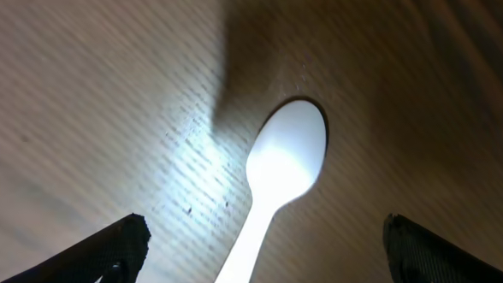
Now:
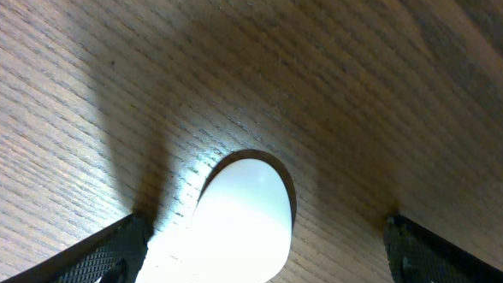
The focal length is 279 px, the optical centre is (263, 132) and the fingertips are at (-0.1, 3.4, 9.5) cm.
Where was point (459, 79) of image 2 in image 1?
[452, 66]
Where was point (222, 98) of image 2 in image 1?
[293, 57]
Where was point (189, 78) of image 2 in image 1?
[275, 40]
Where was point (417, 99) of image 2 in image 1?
[420, 74]
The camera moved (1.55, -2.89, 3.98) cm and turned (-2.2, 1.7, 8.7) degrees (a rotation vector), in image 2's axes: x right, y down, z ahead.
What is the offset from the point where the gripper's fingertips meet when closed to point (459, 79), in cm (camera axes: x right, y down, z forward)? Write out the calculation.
Match in image 1: (452, 66)
Lens distortion: small
With the camera's turn undone = (452, 66) rotated by (2.2, -1.7, -8.7) degrees = (430, 29)
Disparity in y = 29 - 79 = -50 px
Pixels from centre = 29 - 132 = -103 px
Depth = (focal length * move down - pixels from centre * move ahead) / disparity = (279 * (-2.89) - (-103) * 3.98) / (-50) = (-806.31 - (-409.94)) / (-50) = -396.37 / (-50) = 7.9 cm
Right of the camera = (x - centre x) * depth / focal length = (459 - 263) * 7.9 / 279 = 5.5 cm
Down from the camera = (y - centre y) * depth / focal length = (79 - 132) * 7.9 / 279 = -1.5 cm
From the fingertips = (right, down, depth) - fingertips = (5.5, -1.5, 7.9) - (-0.1, 3.4, 9.5) = (5.6, -4.9, -1.6) cm
Between the fingers? no
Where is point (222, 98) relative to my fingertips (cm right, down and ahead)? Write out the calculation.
Match in image 1: (293, 57)
Lens distortion: small
With the camera's turn undone = (293, 57) rotated by (2.2, -1.7, -8.7) degrees = (272, 43)
Disparity in y = 43 - 98 = -55 px
Pixels from centre = 43 - 132 = -89 px
Depth = (focal length * move down - pixels from centre * move ahead) / disparity = (279 * (-2.89) - (-89) * 3.98) / (-55) = (-806.31 - (-354.22)) / (-55) = -452.09 / (-55) = 8.2 cm
Right of the camera = (x - centre x) * depth / focal length = (222 - 263) * 8.2 / 279 = -1.2 cm
Down from the camera = (y - centre y) * depth / focal length = (98 - 132) * 8.2 / 279 = -1.0 cm
From the fingertips = (right, down, depth) - fingertips = (-1.2, -1.0, 8.2) - (-0.1, 3.4, 9.5) = (-1.1, -4.4, -1.3) cm
Between the fingers? no
